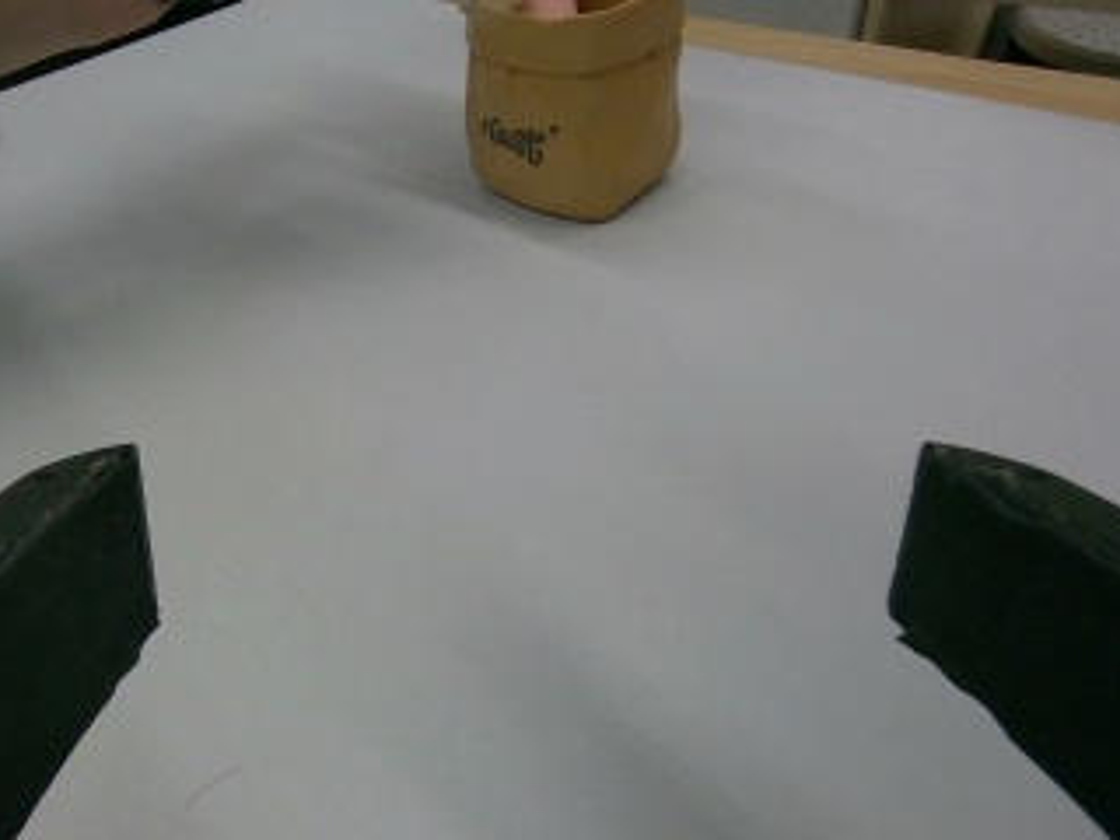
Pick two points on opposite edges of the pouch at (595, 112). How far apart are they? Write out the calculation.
Physical span ≈ 7.9 cm
Edges: (467, 112), (677, 112)
Apparent span = 677 − 467 = 210 px
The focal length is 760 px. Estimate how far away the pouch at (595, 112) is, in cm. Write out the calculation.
Depth = focal length × physical span ÷ apparent span = 760 × 7.9 ÷ 210 = 28.6 cm
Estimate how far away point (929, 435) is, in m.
0.195
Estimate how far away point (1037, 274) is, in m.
0.235
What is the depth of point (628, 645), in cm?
16.5
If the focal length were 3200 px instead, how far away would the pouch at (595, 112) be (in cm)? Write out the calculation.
Depth = focal length × physical span ÷ apparent span = 3200 × 7.9 ÷ 210 = 120.4 cm
